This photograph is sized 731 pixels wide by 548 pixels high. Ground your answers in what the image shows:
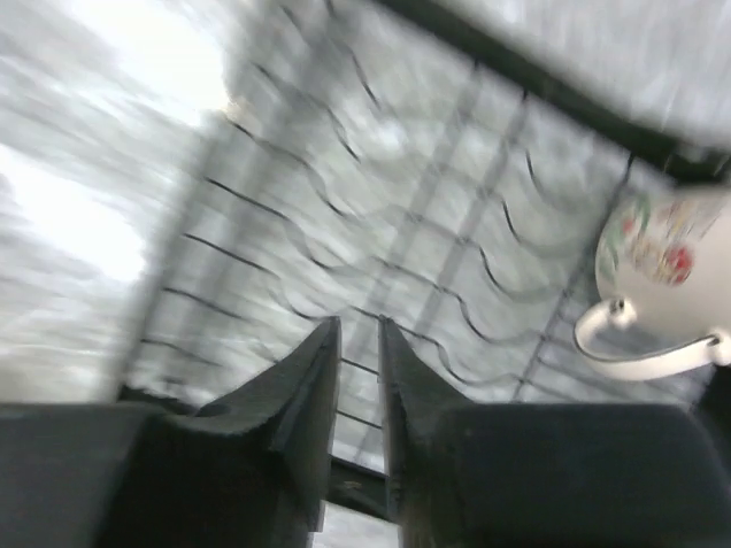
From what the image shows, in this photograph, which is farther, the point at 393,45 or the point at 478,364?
the point at 478,364

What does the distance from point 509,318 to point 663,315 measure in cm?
9.5

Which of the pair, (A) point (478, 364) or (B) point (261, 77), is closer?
(B) point (261, 77)

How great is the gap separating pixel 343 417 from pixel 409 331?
3.05 inches

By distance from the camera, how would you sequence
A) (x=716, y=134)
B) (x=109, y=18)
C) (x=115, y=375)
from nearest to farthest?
(x=109, y=18) → (x=115, y=375) → (x=716, y=134)

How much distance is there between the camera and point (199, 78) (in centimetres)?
28.8

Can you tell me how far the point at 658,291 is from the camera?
0.264 metres

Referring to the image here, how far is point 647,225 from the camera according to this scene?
0.281 meters

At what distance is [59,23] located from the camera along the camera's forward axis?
27.3 centimetres

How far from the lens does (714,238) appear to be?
0.234 metres

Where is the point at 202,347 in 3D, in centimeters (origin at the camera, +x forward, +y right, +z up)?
(31.3, -11.2, -5.1)

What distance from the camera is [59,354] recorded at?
0.989 ft

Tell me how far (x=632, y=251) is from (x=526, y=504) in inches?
11.96

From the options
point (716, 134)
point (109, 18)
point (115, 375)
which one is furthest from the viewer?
point (716, 134)

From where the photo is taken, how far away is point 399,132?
0.309m

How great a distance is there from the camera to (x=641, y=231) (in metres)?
0.283

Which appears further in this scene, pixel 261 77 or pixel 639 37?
pixel 639 37

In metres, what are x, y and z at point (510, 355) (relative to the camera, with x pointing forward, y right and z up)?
(0.328, 0.106, -0.060)

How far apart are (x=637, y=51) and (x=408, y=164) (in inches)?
7.60

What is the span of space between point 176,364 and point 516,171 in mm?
270

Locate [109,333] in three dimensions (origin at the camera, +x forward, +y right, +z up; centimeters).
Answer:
(30.4, -17.2, -4.0)

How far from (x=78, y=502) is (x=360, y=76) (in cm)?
30.8

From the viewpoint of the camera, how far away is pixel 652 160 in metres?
0.289
